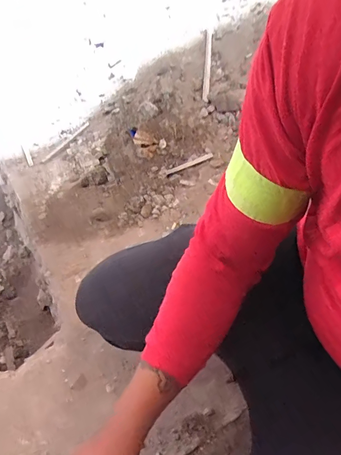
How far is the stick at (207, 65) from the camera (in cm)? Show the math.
Endpoints: (209, 28), (205, 102)
Actual span: about 25.3 cm
Span in pixels = sqrt((209 - 205)^2 + (102 - 28)^2) = 74 px
Focal length: about 340 px
Depth = focal length * actual span / span in pixels = 340 * 25.3 / 74 = 116.2 cm
